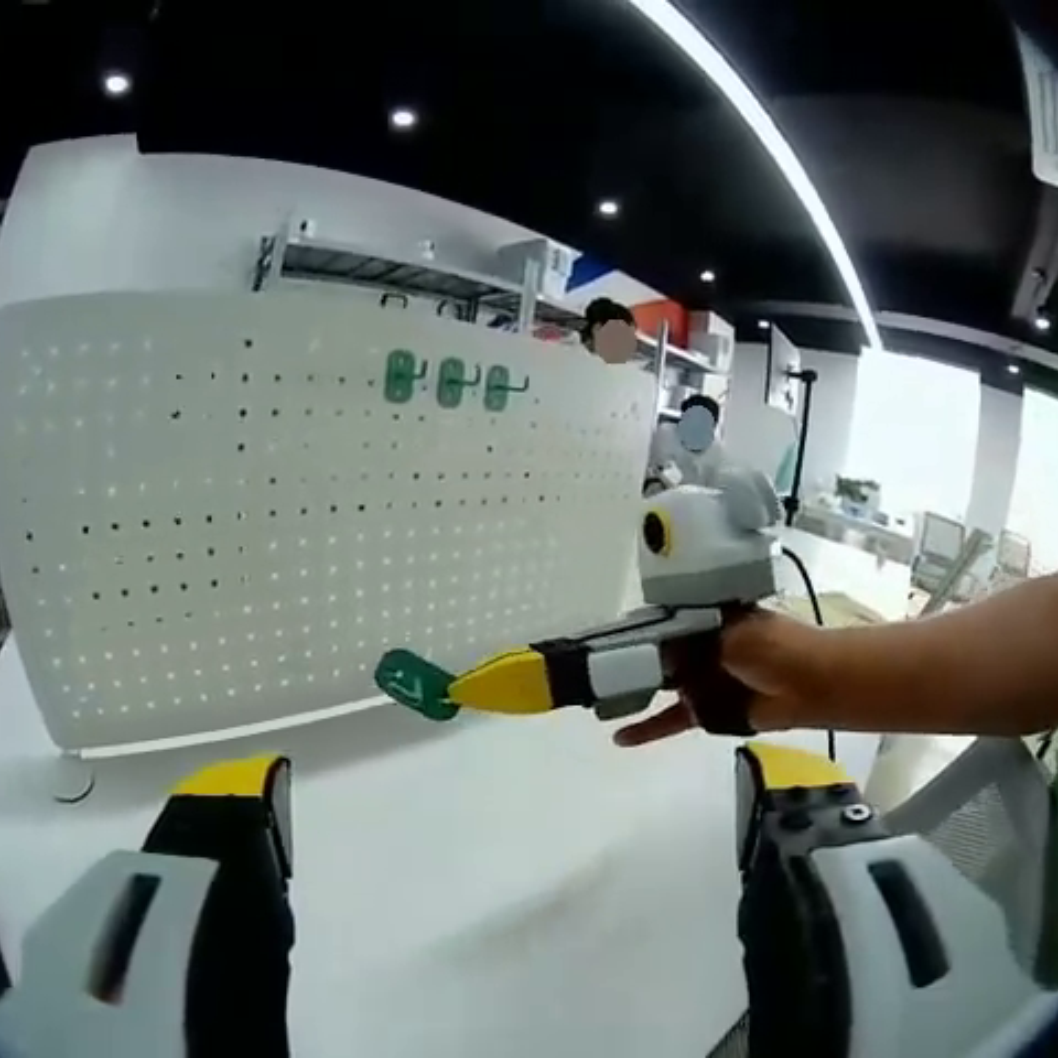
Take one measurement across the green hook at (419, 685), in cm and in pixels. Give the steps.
Actual span: about 4.1 cm
Endpoints: (380, 664), (457, 706)
Span in the image = sqrt((457 - 380)^2 + (706 - 664)^2) = 88 px
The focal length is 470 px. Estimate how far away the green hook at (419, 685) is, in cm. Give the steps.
Distance from the camera = focal length * actual span / span in the image = 470 * 4.1 / 88 = 21.9 cm
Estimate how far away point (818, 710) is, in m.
0.195
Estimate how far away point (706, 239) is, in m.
3.118
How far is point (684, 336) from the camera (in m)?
4.618
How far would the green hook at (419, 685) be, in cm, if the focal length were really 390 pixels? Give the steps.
Distance from the camera = focal length * actual span / span in the image = 390 * 4.1 / 88 = 18.2 cm
